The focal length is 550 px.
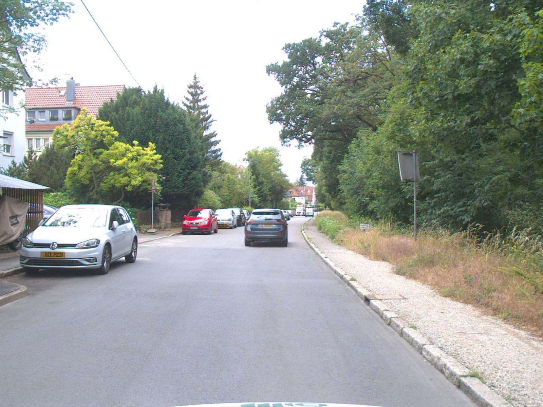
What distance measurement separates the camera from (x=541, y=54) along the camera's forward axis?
10532mm

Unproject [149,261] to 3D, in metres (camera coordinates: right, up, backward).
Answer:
(-3.37, -1.53, -15.07)

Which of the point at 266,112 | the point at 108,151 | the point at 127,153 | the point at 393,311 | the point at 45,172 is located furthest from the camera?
the point at 266,112

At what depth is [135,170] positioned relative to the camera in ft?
95.3

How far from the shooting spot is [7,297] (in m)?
8.22

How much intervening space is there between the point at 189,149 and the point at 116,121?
16.8 feet

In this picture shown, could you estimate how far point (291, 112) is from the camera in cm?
5334

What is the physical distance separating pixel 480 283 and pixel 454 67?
6409mm

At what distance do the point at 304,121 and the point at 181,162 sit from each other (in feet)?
91.5

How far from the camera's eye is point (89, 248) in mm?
11319

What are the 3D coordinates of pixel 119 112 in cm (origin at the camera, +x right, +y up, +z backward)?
(-1045, 594, -3736)

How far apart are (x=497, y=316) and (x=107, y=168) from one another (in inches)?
1035

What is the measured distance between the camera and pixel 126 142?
1353 inches

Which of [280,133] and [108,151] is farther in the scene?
[280,133]

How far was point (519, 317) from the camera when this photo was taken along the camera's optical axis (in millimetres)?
7066

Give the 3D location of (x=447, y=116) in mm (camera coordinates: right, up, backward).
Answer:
(4764, 2239, -14946)

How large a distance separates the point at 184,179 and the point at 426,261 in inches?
987

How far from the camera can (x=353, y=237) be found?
20966mm

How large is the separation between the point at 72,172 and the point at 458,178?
790 inches

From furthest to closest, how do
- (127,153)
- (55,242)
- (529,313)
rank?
(127,153)
(55,242)
(529,313)

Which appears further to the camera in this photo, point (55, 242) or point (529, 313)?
point (55, 242)

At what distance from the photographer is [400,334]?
6801 millimetres
